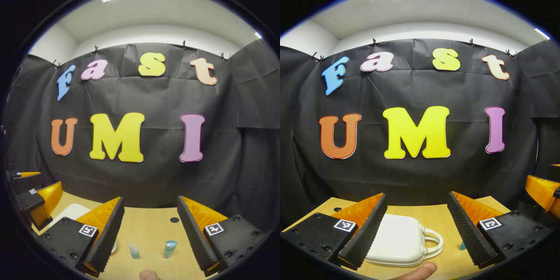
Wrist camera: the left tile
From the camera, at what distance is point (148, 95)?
0.75 m

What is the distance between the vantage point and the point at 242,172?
712 millimetres

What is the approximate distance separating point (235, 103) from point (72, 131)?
3.838 feet

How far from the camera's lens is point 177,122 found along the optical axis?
0.74 meters

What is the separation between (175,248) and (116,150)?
2.261 ft

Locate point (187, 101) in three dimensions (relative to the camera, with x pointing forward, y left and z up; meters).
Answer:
(0.735, -0.287, 0.277)

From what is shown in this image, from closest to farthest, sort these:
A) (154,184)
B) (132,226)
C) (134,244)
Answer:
(134,244) < (132,226) < (154,184)

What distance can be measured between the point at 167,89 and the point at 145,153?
0.47 metres

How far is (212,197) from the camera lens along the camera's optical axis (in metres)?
0.73

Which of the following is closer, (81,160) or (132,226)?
(132,226)

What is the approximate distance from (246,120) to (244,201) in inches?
26.52

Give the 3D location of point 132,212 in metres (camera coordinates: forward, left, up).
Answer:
(0.696, 0.054, -0.507)

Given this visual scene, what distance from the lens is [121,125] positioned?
0.76 meters

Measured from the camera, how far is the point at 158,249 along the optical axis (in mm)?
364

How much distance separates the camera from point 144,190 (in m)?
0.75

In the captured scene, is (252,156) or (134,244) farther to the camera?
(252,156)

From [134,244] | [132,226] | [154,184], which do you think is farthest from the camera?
[154,184]

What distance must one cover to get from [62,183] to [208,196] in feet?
3.57

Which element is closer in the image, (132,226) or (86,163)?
(132,226)

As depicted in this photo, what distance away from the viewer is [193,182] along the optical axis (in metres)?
0.73

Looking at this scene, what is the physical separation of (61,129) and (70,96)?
0.911 ft

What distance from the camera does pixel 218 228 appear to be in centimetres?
5.6

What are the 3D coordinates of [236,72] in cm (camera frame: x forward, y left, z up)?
(68.4, -73.1, 64.6)
